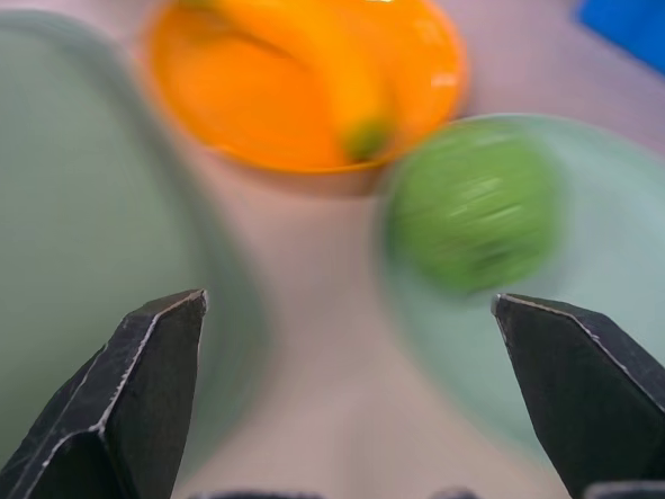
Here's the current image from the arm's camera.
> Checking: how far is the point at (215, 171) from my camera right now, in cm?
The point at (215, 171) sits about 23.4cm away.
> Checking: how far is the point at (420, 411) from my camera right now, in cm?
The point at (420, 411) sits about 18.5cm away.
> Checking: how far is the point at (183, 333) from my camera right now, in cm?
The point at (183, 333) sits about 8.4cm away.
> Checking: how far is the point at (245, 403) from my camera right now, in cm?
The point at (245, 403) sits about 17.9cm away.
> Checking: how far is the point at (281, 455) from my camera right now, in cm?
The point at (281, 455) sits about 17.1cm away.
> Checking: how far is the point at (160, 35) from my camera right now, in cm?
The point at (160, 35) sits about 27.0cm away.
